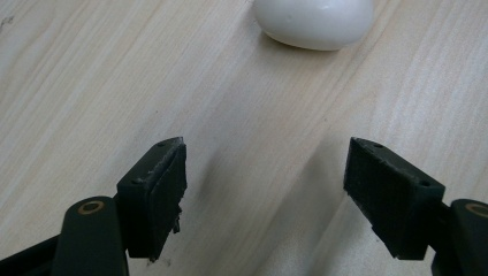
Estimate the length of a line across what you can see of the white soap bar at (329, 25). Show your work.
Real size: about 4.7 cm
Edges: (260, 25), (370, 25)
Size in the image = 370 - 260 = 110 px
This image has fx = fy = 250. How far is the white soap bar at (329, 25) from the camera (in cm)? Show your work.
Distance = focal length * real size / size in the image = 250 * 4.7 / 110 = 10.7 cm
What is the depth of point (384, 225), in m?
0.074
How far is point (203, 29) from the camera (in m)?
0.134
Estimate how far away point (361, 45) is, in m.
0.126
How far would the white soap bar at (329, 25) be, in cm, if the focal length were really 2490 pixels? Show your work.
Distance = focal length * real size / size in the image = 2490 * 4.7 / 110 = 106.4 cm
